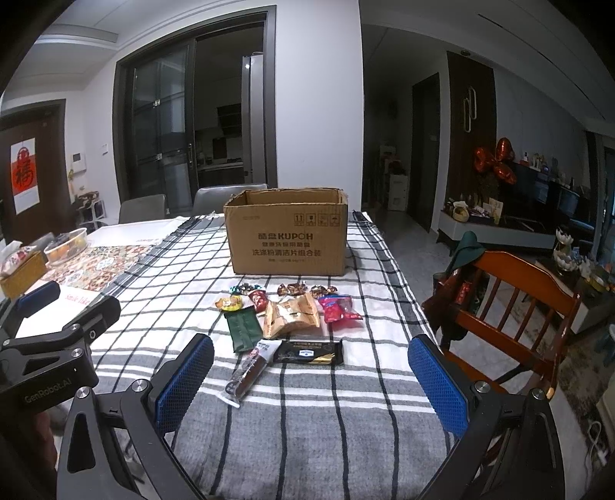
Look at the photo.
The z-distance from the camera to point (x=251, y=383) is 254 millimetres.
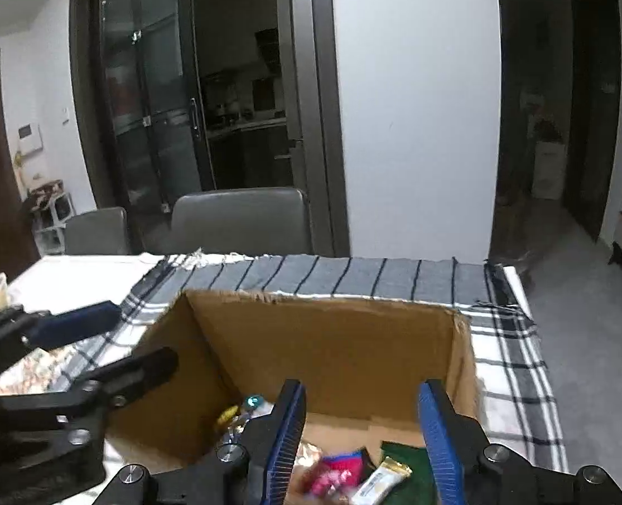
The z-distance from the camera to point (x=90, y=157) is 1748 millimetres.
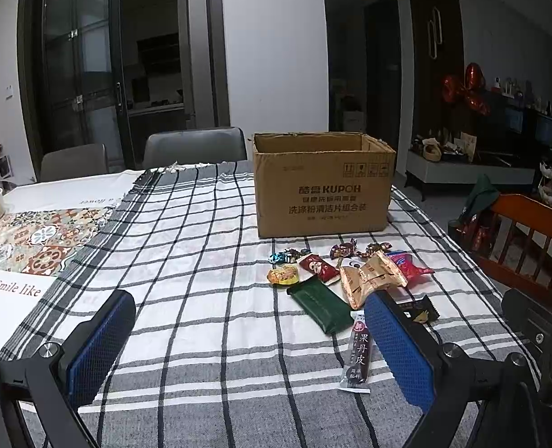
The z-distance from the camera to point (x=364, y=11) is 2809 millimetres.
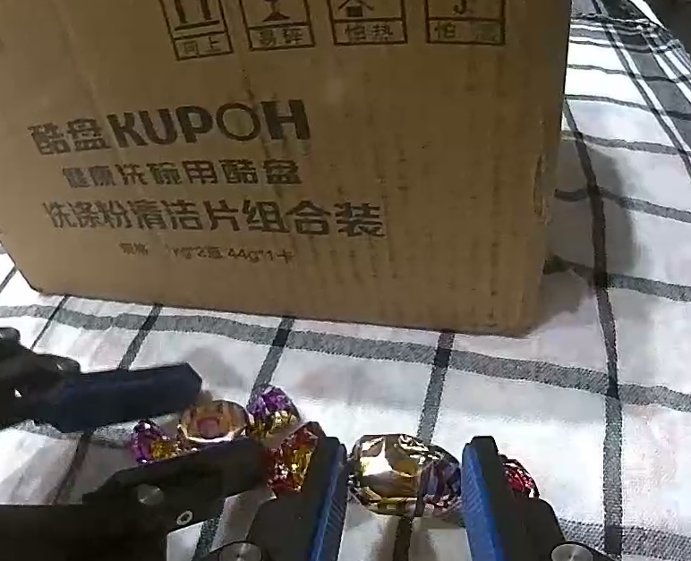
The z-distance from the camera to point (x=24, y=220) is 204 millimetres.
